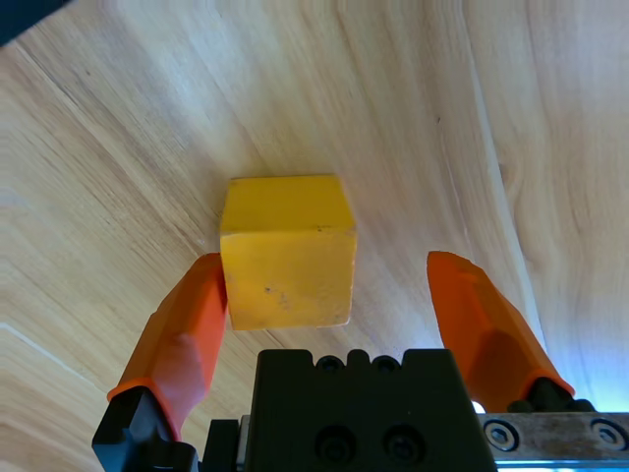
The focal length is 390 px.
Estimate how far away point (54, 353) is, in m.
0.18
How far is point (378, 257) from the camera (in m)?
0.17
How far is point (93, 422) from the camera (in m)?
0.21
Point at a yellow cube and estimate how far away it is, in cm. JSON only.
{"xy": [287, 250], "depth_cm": 11.2}
